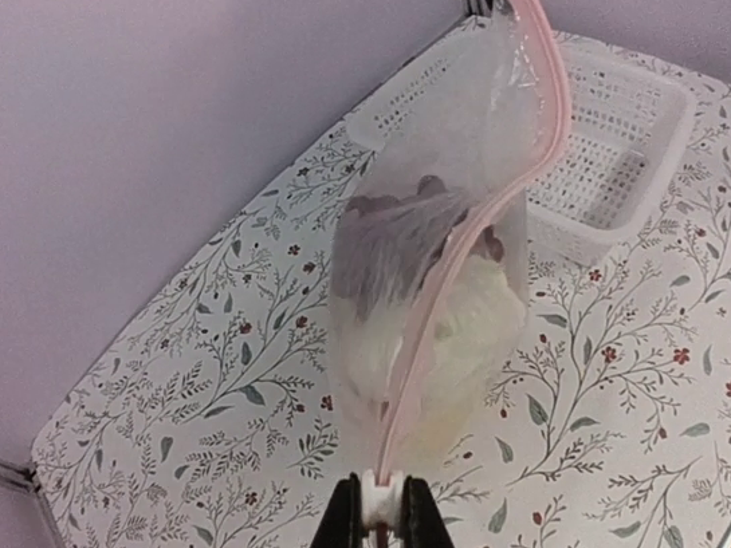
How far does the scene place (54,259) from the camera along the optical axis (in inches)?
19.07

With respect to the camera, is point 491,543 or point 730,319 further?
point 730,319

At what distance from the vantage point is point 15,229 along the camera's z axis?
0.430 metres

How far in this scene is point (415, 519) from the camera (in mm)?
76

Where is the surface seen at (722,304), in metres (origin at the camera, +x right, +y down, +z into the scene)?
(0.356, 0.033, 0.361)

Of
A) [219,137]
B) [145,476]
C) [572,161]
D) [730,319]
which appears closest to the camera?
[730,319]

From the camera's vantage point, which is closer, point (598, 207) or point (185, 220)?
point (598, 207)

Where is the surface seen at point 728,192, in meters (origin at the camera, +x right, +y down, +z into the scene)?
(0.434, -0.096, 0.421)

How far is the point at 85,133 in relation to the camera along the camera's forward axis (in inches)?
17.70

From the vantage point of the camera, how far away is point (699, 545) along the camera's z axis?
0.260 meters

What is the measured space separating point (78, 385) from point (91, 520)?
0.681 ft

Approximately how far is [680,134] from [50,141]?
2.236ft

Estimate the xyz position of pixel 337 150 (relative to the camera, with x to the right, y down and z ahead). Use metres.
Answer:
(-0.042, -0.183, 0.661)

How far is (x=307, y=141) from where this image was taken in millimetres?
702

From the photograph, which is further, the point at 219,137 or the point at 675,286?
the point at 219,137

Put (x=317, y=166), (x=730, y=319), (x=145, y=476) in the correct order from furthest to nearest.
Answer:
(x=317, y=166) → (x=145, y=476) → (x=730, y=319)

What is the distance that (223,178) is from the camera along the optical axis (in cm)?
62.4

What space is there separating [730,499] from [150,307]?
2.342ft

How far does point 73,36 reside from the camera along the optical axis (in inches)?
15.19

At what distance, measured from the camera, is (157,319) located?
0.588 meters

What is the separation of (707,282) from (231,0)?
64.8 cm

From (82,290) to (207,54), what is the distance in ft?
1.144

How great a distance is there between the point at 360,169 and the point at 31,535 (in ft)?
2.330
